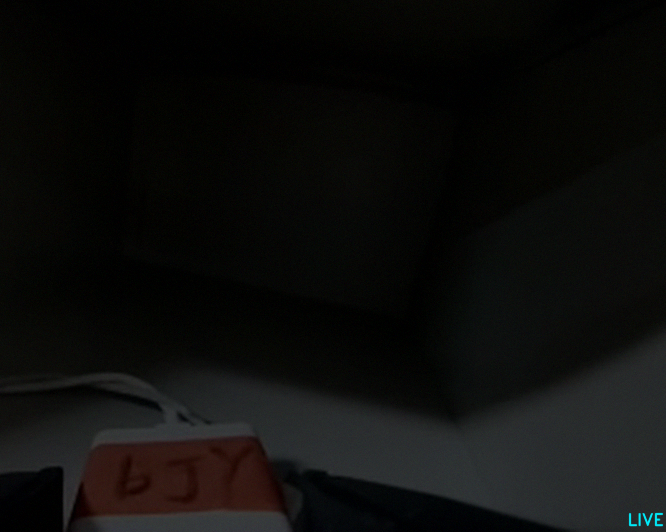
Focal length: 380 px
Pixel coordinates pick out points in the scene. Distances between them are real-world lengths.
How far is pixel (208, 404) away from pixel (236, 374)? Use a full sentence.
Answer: As the crow flies, pixel (208, 404) to pixel (236, 374) is 1.4 inches.
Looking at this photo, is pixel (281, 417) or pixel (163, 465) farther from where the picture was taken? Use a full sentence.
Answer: Of the two, pixel (281, 417) and pixel (163, 465), the farther is pixel (281, 417).
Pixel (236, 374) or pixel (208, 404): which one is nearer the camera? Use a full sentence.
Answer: Pixel (236, 374) and pixel (208, 404) differ in depth, and the closer of them is pixel (208, 404).
